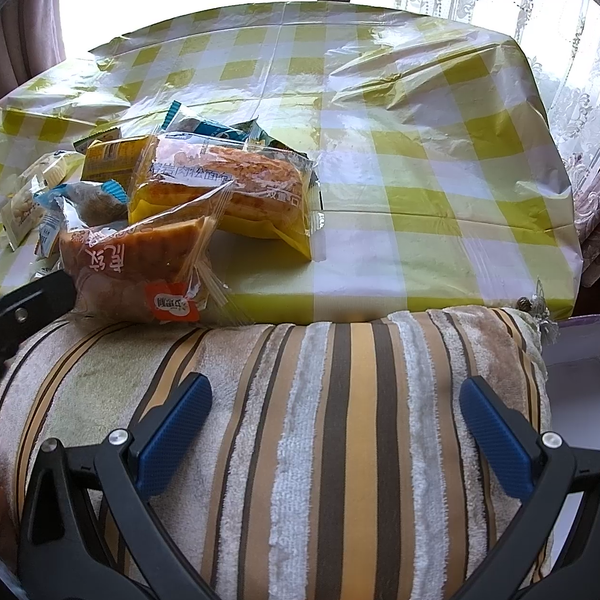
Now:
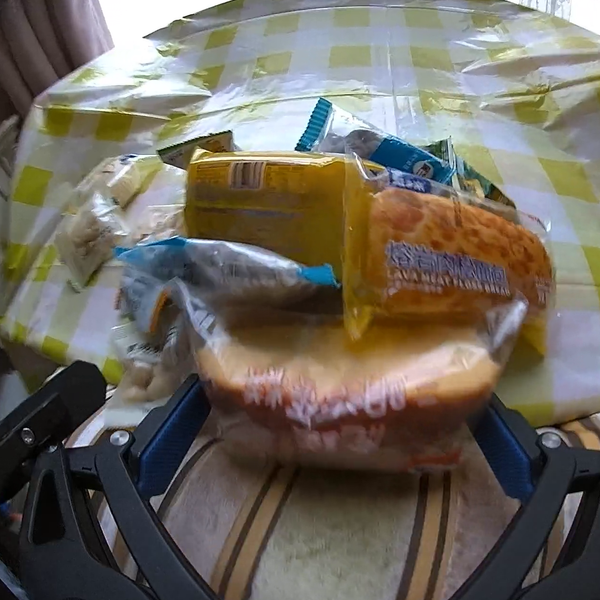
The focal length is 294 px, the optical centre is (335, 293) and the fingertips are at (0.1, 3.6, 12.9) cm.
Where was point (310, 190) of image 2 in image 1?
[138, 155]
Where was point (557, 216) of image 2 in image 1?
[367, 168]
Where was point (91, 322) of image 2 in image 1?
[18, 268]
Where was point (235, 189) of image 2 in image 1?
[104, 161]
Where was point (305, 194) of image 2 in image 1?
[136, 157]
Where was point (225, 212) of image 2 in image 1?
[100, 176]
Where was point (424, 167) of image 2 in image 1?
[223, 135]
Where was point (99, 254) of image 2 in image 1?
[30, 221]
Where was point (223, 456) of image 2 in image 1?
[73, 324]
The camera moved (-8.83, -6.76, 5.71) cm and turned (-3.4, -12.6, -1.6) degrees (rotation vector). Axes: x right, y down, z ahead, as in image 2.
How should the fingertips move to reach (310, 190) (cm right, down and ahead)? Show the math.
Same point in image 1: (138, 155)
Lens distortion: too large to triangulate
Depth ≈ 12.8 cm
Right of the camera ≈ -1.2 cm
Down from the camera ≈ -4.7 cm
Offset = (right, down, depth) − fingertips = (-1.2, -4.7, 12.8) − (0.1, 3.6, 12.9) = (-1.3, -8.3, -0.1) cm
Between the fingers? no
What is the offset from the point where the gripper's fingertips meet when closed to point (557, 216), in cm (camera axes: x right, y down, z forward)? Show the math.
Same point in image 1: (367, 168)
Lens distortion: too large to triangulate
Depth ≈ 17.7 cm
Right of the camera ≈ 17.5 cm
Down from the camera ≈ -6.0 cm
Offset = (right, down, depth) − fingertips = (17.5, -6.0, 17.7) − (0.1, 3.6, 12.9) = (17.4, -9.6, 4.8) cm
Between the fingers? no
